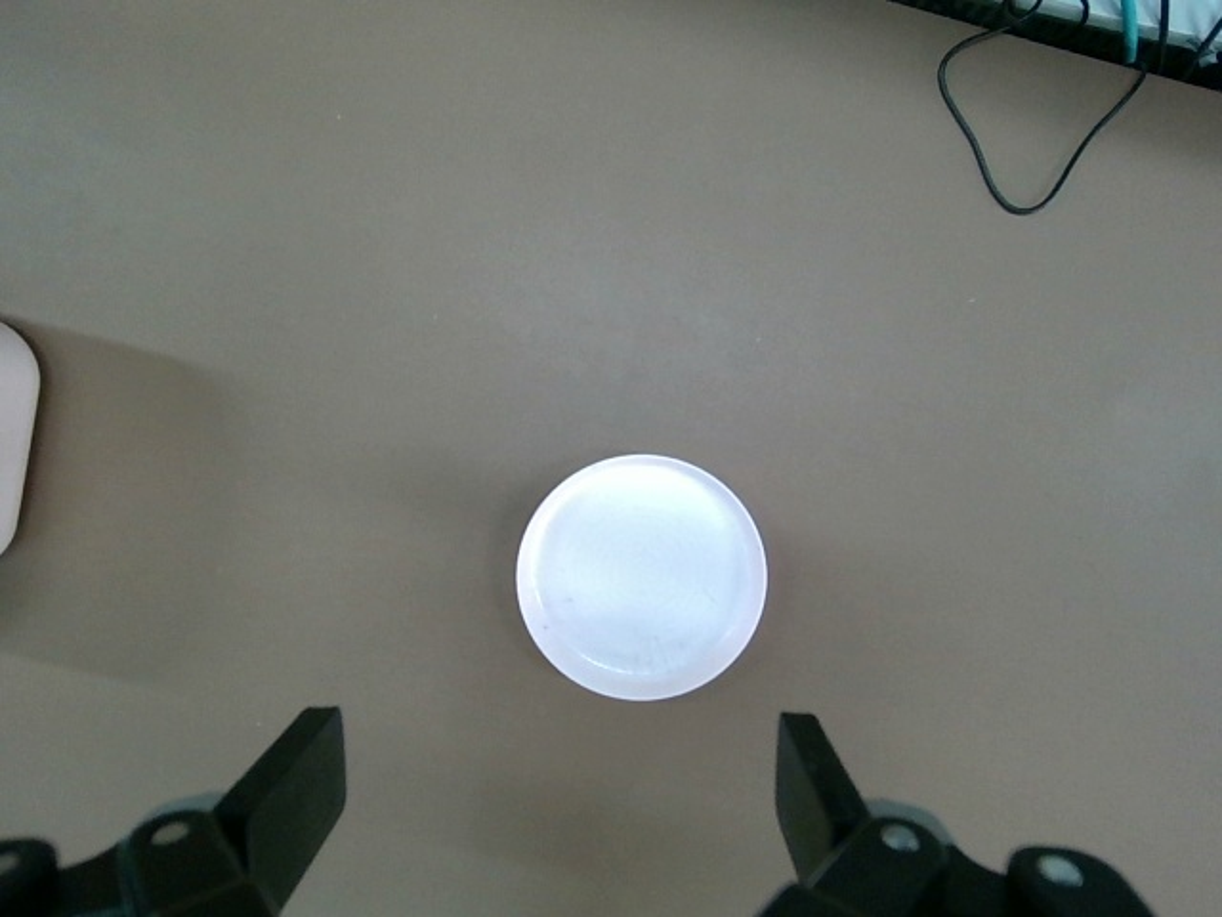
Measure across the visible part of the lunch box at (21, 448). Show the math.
Actual size ≈ 14.3 cm
Edges: (21, 335), (21, 520)
Apparent size = 520 - 335 = 185 px
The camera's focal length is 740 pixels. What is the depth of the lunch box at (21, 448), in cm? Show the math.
Distance from the camera = focal length · actual size / apparent size = 740 · 14.3 / 185 = 57.2 cm
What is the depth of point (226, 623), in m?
0.571
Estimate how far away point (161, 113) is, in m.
0.544
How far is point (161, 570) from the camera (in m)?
0.569
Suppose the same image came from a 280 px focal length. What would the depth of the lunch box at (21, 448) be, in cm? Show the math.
Distance from the camera = focal length · actual size / apparent size = 280 · 14.3 / 185 = 21.6 cm
